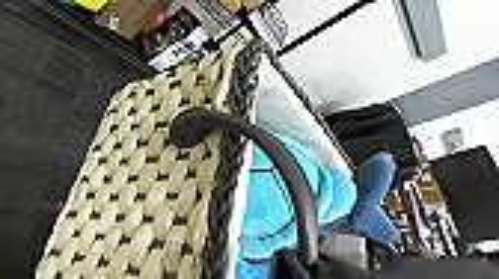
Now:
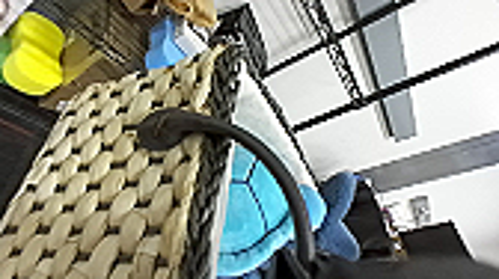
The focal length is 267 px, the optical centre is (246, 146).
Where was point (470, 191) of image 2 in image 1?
out of view
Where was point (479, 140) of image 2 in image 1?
out of view
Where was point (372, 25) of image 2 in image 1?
out of view
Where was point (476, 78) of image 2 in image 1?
out of view
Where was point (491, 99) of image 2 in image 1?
out of view
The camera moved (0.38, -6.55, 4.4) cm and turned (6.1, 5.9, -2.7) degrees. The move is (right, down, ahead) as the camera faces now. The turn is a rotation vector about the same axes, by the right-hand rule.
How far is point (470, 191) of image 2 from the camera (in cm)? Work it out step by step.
Same point in image 1: out of view, so can't triangulate
Depth ≈ 155.4 cm
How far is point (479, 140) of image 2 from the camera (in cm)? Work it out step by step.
Same point in image 1: out of view, so can't triangulate
Depth ≈ 111.1 cm
